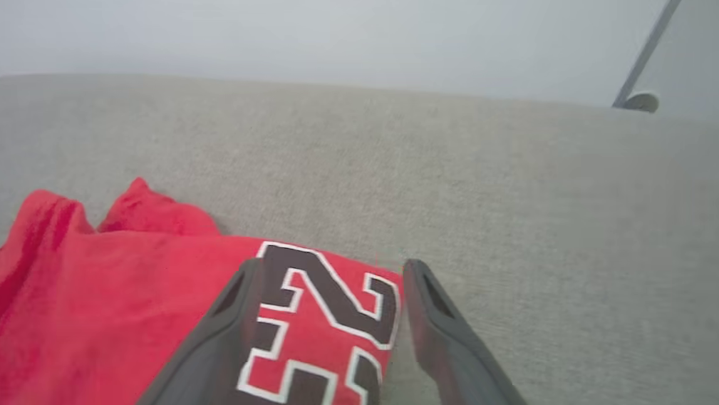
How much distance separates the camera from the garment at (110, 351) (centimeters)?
Approximately 13.9 centimeters.
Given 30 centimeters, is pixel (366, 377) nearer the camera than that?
yes
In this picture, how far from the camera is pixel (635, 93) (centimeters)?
Its depth is about 46.9 centimeters.
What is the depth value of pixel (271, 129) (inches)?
It's roughly 12.6 inches from the lens.
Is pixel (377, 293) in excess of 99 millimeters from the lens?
yes
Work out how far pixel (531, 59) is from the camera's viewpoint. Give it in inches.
I'd estimate 18.2 inches.
